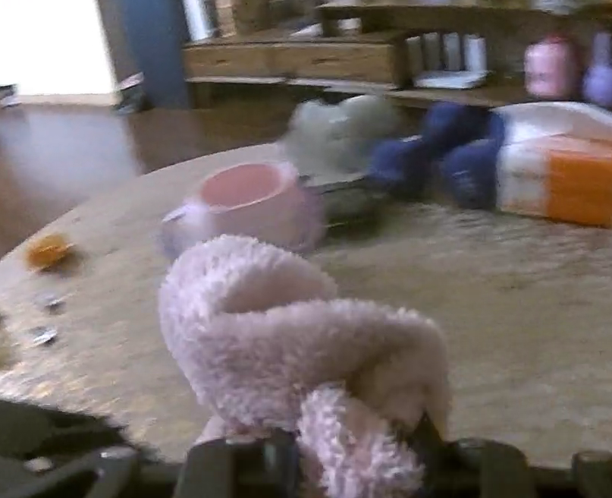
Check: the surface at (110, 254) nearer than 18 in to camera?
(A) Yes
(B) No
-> (B)
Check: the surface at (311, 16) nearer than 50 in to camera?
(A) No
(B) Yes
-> (A)
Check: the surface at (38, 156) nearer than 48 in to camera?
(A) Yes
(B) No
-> (B)
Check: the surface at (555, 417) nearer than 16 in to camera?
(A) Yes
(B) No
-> (A)
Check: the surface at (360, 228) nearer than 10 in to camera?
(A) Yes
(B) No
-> (B)
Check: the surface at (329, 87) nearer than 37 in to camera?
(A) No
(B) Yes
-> (A)
